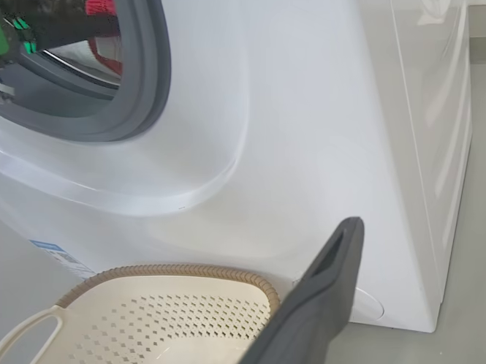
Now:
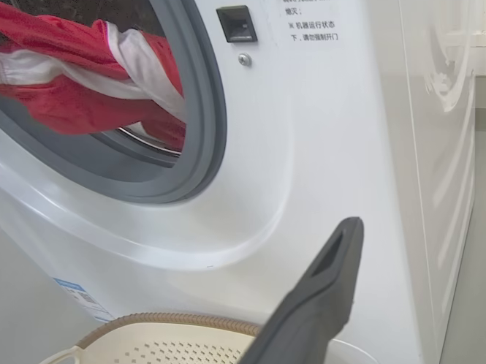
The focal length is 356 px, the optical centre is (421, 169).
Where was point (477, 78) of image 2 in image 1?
[469, 7]
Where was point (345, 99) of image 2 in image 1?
out of view
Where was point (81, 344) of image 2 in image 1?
[61, 303]
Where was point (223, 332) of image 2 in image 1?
[212, 281]
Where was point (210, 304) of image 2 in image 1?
[192, 252]
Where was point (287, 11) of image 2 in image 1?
out of view
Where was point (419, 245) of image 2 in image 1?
[412, 168]
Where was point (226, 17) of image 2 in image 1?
out of view
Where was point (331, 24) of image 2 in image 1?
out of view
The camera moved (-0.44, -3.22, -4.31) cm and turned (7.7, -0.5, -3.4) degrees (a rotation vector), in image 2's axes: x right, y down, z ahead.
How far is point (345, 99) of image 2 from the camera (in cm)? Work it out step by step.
Same point in image 1: out of view, so can't triangulate
Depth ~ 20.9 cm
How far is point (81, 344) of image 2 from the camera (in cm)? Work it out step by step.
Same point in image 1: (61, 303)
Lens distortion: too large to triangulate
Depth ~ 39.9 cm
